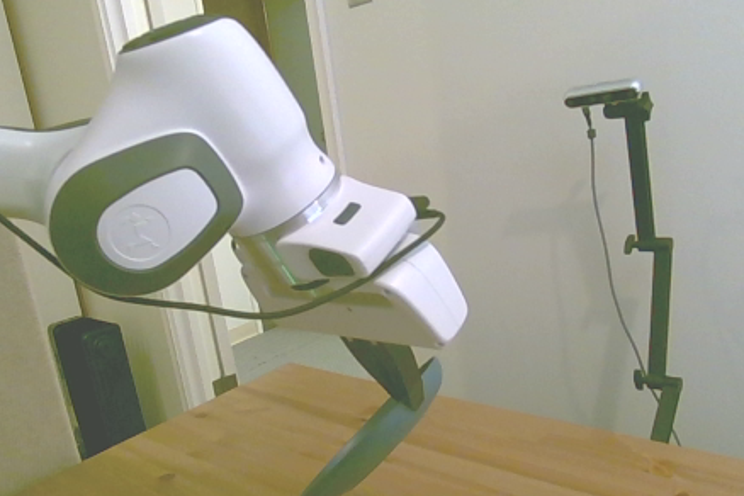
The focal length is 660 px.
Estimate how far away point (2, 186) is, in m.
0.447
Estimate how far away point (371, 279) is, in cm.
43.0
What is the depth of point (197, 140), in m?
0.382
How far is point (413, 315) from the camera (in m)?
0.439
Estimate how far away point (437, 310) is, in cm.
44.2
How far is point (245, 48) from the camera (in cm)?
39.4
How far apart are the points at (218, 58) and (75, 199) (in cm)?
11.3
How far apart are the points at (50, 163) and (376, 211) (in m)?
0.219
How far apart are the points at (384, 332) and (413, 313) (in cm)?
5.4
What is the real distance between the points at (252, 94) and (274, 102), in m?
0.015
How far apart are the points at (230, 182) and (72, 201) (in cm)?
8.7
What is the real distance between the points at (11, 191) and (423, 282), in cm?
28.7
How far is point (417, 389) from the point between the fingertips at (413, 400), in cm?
1.8
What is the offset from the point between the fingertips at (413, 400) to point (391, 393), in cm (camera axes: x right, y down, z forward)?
-1.9, -0.8, -1.2
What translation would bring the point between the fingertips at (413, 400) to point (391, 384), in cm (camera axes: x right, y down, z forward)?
-1.9, -1.7, -2.3
